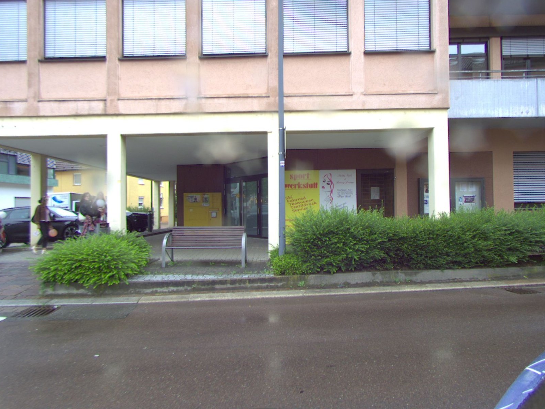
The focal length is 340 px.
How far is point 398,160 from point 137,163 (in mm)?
10125

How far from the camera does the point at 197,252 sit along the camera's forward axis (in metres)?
9.31

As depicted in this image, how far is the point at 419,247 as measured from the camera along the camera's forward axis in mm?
6878

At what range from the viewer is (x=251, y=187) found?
42.3ft

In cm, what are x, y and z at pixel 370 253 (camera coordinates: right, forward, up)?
(189, 662, -92)

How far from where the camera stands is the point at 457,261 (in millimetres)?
7191

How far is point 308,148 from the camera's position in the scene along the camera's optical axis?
1086 cm

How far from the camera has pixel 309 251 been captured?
6.48 m

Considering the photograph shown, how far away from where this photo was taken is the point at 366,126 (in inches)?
322

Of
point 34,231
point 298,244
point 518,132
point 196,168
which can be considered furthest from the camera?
point 196,168

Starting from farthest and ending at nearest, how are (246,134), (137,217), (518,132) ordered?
(137,217), (518,132), (246,134)

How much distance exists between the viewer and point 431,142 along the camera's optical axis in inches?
330

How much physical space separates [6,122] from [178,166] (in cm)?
648

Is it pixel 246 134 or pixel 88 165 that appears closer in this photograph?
pixel 246 134

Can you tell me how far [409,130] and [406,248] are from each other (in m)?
3.44

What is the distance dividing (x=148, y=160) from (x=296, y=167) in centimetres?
603

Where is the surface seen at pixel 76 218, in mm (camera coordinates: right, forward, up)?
(-5200, 8874, -365)

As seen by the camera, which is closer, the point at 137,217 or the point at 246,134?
the point at 246,134

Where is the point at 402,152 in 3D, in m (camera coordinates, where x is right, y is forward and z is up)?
(4.13, 10.82, 1.58)

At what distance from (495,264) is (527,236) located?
2.86 feet

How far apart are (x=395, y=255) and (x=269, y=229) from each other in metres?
2.86

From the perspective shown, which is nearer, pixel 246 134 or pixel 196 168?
pixel 246 134

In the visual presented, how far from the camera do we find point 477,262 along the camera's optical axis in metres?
7.14
